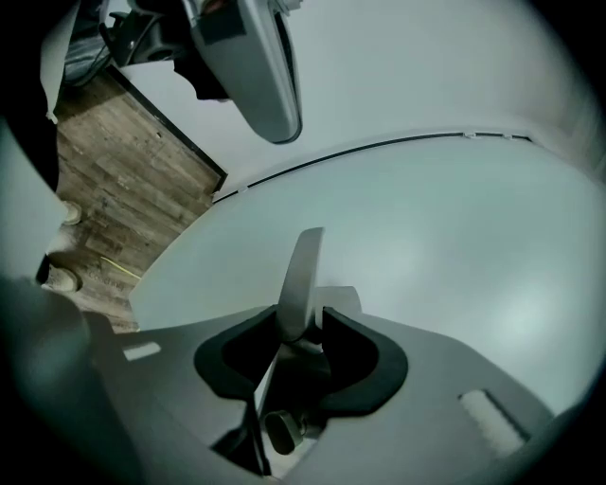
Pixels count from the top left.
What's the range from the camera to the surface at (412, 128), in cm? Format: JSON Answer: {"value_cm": 47.0}
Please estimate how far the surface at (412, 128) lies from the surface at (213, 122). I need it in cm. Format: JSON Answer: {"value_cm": 104.9}
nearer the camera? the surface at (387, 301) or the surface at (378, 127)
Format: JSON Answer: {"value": "surface at (387, 301)"}
